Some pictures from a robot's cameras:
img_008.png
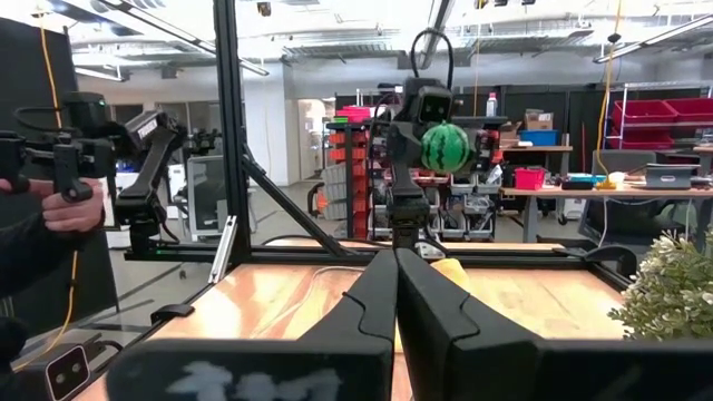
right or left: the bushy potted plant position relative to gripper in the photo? right
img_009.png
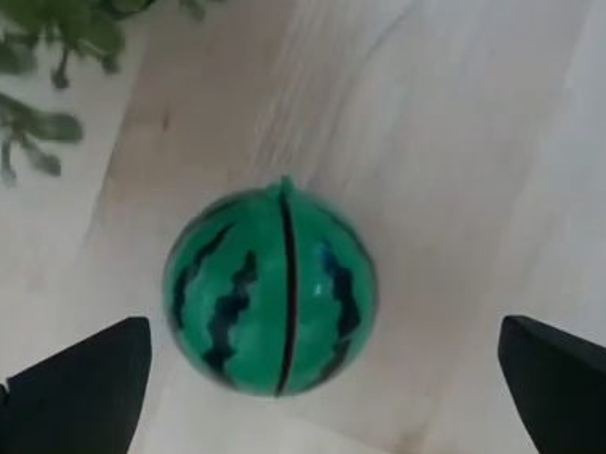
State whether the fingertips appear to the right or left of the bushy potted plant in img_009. right
